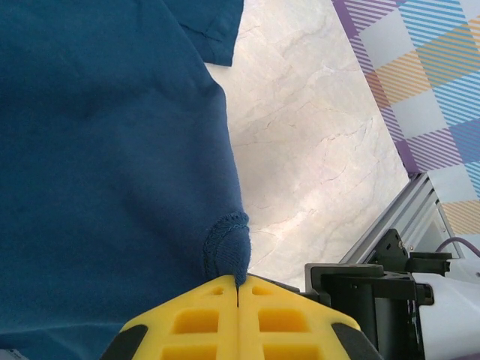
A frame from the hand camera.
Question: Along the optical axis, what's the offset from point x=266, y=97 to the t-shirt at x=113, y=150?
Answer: Estimated -170 mm.

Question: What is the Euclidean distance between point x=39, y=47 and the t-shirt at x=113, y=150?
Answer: About 114 mm.

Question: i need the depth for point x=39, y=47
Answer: Point x=39, y=47 sits about 265 mm away.

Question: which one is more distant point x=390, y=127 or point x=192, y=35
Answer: Looks like point x=390, y=127.

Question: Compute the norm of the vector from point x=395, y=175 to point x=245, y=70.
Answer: Best guess: 386 mm.

